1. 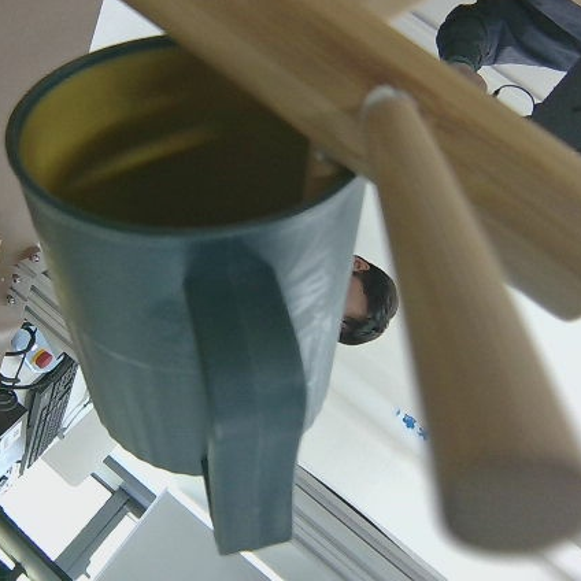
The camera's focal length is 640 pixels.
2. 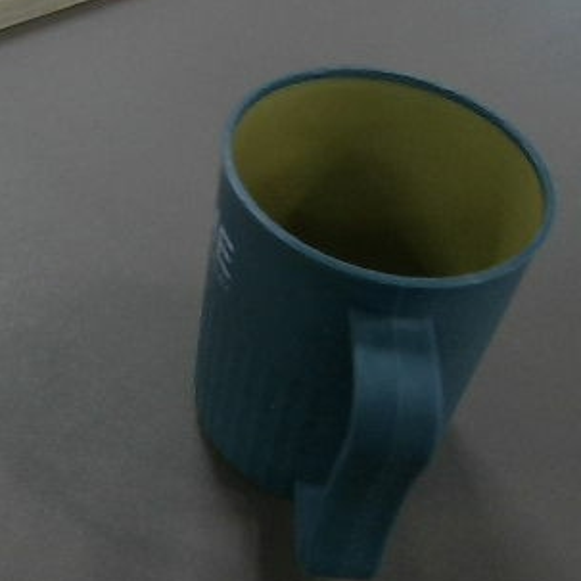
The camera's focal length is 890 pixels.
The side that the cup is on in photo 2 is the right.
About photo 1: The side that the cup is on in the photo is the left.
